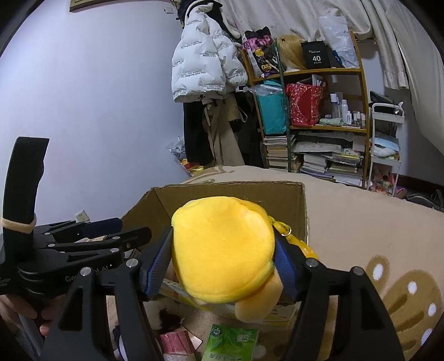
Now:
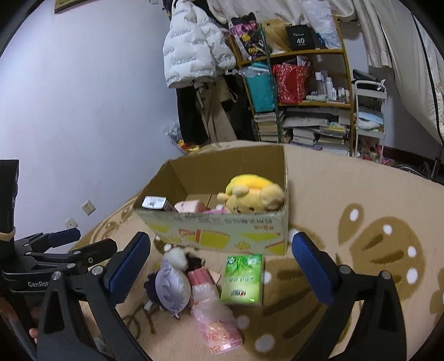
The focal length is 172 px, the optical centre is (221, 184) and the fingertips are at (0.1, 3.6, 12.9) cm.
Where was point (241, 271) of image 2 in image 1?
[227, 348]
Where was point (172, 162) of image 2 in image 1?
[157, 190]
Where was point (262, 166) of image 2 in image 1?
[273, 209]
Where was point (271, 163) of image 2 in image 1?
[285, 207]
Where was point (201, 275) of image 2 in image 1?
[176, 341]
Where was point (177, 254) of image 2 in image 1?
[149, 311]
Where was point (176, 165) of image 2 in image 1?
[161, 194]
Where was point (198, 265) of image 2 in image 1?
[175, 326]
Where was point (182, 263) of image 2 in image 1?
[154, 323]
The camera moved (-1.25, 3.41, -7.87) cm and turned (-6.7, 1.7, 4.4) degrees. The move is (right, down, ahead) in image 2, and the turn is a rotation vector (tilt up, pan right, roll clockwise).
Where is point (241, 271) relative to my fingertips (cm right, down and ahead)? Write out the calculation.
Match in image 1: (227, 348)
Lens distortion: too large to triangulate
Depth by eye ≈ 21.2 cm
Right of the camera ≈ 2.7 cm
Down from the camera ≈ 11.9 cm
From the fingertips = (right, down, depth) - fingertips = (2.7, 11.9, 21.2) - (0.1, 3.6, 12.9) = (2.6, 8.3, 8.3) cm
Would the fingertips close on that exact spot? no
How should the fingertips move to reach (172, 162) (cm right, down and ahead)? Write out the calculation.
Match in image 1: (157, 190)
Lens distortion: small
Corrected for the turn = (157, 190) rotated by (6.7, -1.7, -4.4) degrees = (151, 175)
Shift in x = 151 - 172 = -21 px
Pixels from centre = 151 - 221 = -70 px
Depth = (focal length × move right - pixels from centre × move ahead) / shift = (172 × (-1.25) - (-70) × (-7.87)) / (-21) = (-215 - 550.9) / (-21) = -765.9 / (-21) = 36.5 cm
Right of the camera ≈ -10.8 cm
Down from the camera ≈ -4.8 cm
From the fingertips = (right, down, depth) - fingertips = (-10.8, -4.8, 36.5) - (0.1, 3.6, 12.9) = (-10.9, -8.4, 23.6) cm
Would the fingertips close on that exact spot? no
